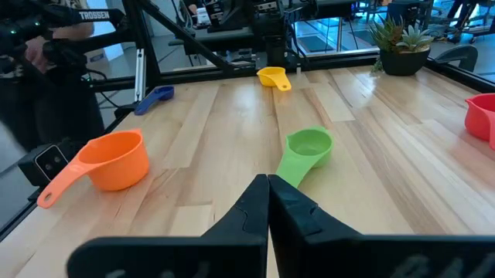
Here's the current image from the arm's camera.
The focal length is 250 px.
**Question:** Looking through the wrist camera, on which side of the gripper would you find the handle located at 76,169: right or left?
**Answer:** Left.

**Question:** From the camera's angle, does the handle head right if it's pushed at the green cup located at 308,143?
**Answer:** Yes.

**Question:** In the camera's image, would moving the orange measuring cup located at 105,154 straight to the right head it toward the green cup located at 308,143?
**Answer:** Yes.

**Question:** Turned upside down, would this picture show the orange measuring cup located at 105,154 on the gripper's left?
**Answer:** No.

